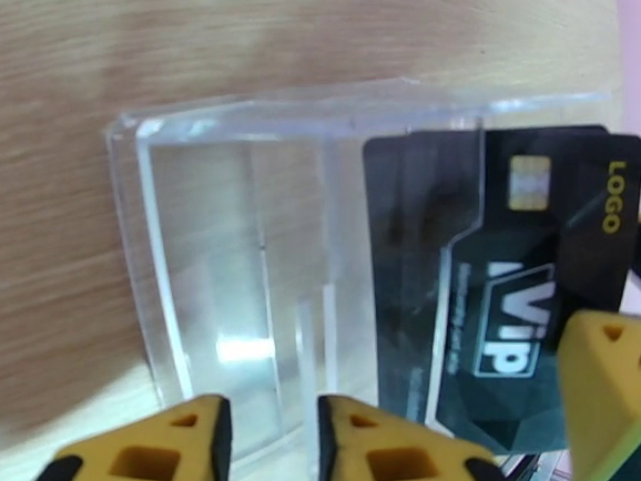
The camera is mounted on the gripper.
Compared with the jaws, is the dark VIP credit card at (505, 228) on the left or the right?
right
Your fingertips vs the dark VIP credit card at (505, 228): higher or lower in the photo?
lower
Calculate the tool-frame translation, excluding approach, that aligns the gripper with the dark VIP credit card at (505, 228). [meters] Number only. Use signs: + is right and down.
0.048, -0.036
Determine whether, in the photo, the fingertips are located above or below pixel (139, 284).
below
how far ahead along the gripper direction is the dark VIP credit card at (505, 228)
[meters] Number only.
0.015
